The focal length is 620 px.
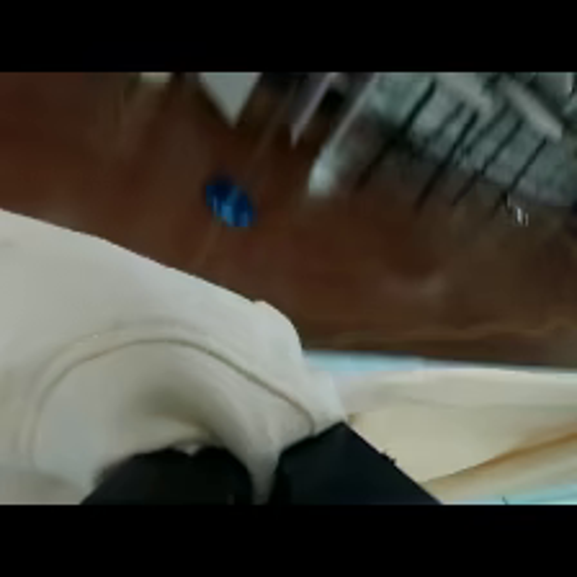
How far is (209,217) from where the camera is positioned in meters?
0.909

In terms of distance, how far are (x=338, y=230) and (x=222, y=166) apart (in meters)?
0.233

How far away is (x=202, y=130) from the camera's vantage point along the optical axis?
1.046 meters

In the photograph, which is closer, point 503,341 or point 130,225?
point 130,225

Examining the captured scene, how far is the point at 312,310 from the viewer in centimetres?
90.4

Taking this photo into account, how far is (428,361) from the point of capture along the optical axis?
97.8 cm

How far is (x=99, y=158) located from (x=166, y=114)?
203 millimetres

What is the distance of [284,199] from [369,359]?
0.322m

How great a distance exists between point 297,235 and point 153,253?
290mm

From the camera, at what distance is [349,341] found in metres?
0.900

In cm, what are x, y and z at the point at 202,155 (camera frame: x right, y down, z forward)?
(-10.8, -23.1, 99.9)

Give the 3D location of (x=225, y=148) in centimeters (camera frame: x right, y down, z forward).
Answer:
(-7.4, -25.6, 105.2)

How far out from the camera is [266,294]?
2.848 ft

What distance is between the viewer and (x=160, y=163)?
0.926 metres

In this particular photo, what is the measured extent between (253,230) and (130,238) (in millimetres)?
222

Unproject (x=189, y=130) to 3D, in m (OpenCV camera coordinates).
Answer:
(-0.132, -0.279, 1.024)

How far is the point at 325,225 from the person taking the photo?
1072 mm

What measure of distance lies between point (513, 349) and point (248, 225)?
568mm

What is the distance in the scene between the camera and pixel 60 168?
801mm
